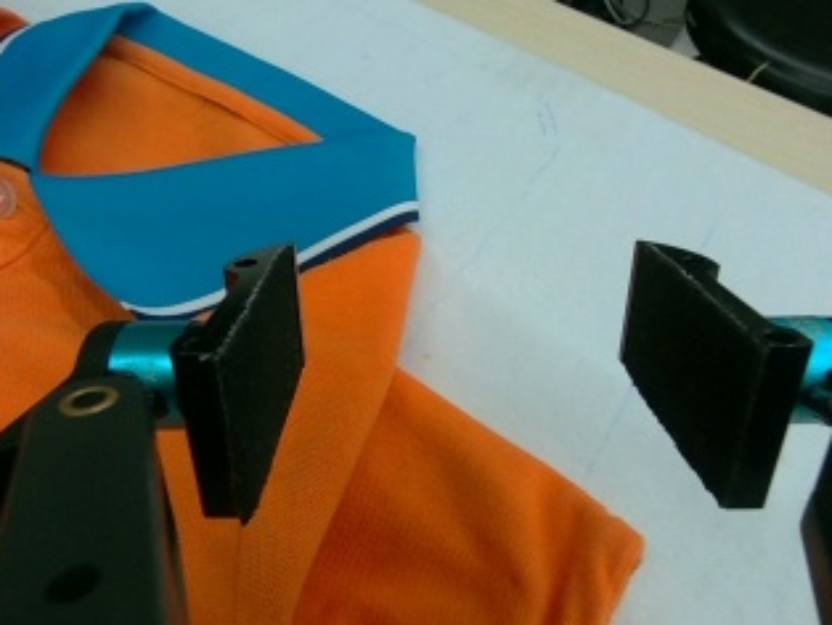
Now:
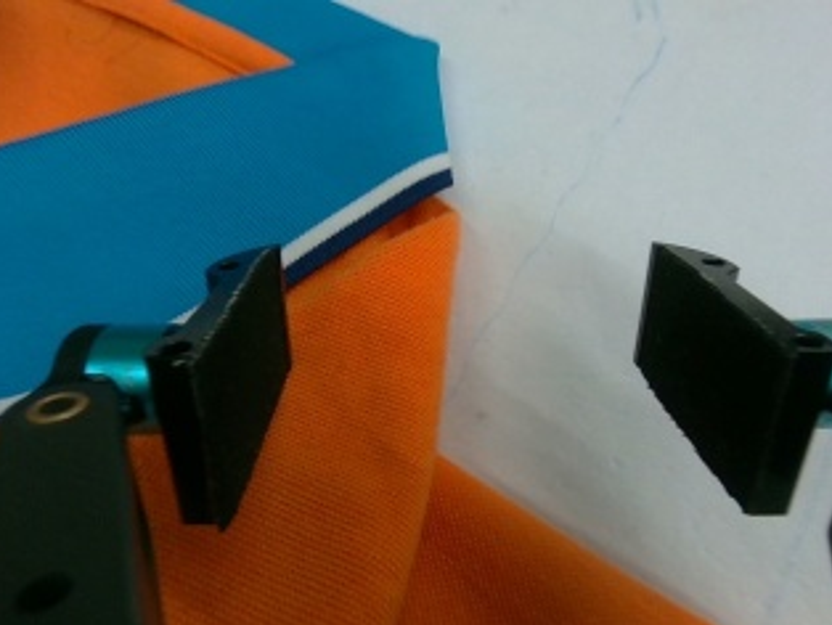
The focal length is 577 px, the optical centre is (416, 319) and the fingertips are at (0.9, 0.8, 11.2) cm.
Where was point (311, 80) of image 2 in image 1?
[332, 150]
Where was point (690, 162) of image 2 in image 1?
[569, 221]
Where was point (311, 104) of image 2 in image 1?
[333, 166]
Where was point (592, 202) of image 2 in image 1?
[505, 240]
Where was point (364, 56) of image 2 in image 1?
[368, 139]
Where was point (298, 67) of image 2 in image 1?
[325, 142]
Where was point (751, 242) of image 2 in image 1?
[599, 271]
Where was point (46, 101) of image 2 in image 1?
[153, 149]
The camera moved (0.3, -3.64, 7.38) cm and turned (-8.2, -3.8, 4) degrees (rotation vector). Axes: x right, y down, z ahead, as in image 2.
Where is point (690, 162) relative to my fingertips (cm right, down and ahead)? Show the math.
Match in image 1: (569, 221)
Lens distortion: small
Corrected for the turn = (569, 221) rotated by (8.2, 3.8, -4) degrees = (607, 118)
Parallax in x = 607 - 690 = -83 px
Pixels from centre = 607 - 416 = 191 px
Depth = (focal length * move right - pixels from centre * move ahead) / parallax = (577 * 0.3 - 191 * 7.38) / (-83) = (173.1 - 1409.58) / (-83) = -1236.48 / (-83) = 14.9 cm
Right of the camera = (x - centre x) * depth / focal length = (690 - 416) * 14.9 / 577 = 7.1 cm
Down from the camera = (y - centre y) * depth / focal length = (162 - 319) * 14.9 / 577 = -4.1 cm
Offset = (right, down, depth) - fingertips = (7.1, -4.1, 14.9) - (0.9, 0.8, 11.2) = (6.2, -4.9, 3.7) cm
Between the fingers? no
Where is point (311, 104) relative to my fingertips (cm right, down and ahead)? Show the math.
Match in image 1: (333, 166)
Lens distortion: small
Corrected for the turn = (333, 166) rotated by (8.2, 3.8, -4) degrees = (355, 80)
Parallax in x = 355 - 311 = 44 px
Pixels from centre = 355 - 416 = -61 px
Depth = (focal length * move right - pixels from centre * move ahead) / parallax = (577 * 0.3 - (-61) * 7.38) / 44 = (173.1 - (-450.18)) / 44 = 623.28 / 44 = 14.2 cm
Right of the camera = (x - centre x) * depth / focal length = (311 - 416) * 14.2 / 577 = -2.6 cm
Down from the camera = (y - centre y) * depth / focal length = (104 - 319) * 14.2 / 577 = -5.3 cm
Offset = (right, down, depth) - fingertips = (-2.6, -5.3, 14.2) - (0.9, 0.8, 11.2) = (-3.5, -6.1, 3.0) cm
Between the fingers? no
